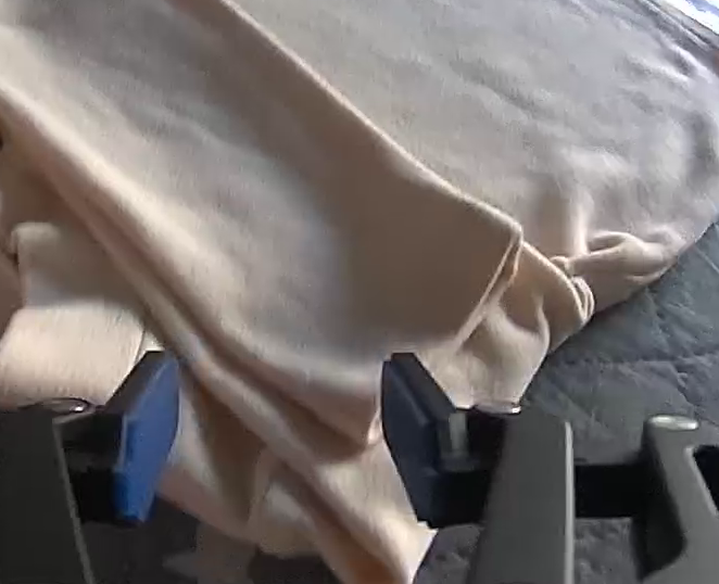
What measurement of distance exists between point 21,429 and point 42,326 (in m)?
0.089

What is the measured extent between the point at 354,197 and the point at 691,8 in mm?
262

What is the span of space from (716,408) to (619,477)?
17.7 centimetres

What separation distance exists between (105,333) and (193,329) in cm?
2.3

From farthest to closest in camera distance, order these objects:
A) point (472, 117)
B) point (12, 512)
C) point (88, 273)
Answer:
point (472, 117) → point (88, 273) → point (12, 512)

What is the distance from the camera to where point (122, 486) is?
8.6 centimetres

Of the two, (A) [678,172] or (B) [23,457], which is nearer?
(B) [23,457]

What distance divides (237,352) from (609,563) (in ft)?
0.356

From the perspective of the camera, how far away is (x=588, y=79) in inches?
11.99

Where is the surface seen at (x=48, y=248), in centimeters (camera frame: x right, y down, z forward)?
(-8.0, -1.0, 19.8)

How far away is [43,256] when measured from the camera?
19.6cm

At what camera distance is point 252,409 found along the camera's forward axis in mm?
184

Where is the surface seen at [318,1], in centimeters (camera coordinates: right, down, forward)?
(-1.5, -11.3, 30.2)

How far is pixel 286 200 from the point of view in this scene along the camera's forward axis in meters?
0.220

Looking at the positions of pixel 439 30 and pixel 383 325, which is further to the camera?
pixel 439 30

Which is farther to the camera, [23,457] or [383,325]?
[383,325]

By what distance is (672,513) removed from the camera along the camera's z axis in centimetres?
7.2

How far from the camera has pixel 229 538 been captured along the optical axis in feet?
0.635

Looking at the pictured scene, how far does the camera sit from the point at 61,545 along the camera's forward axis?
66 millimetres

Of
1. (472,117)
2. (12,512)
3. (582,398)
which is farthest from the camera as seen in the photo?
(472,117)

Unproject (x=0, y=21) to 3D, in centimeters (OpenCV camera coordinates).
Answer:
(-11.7, -8.7, 23.5)

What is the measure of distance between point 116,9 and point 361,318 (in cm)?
14.2

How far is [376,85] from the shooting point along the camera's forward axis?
10.95 inches
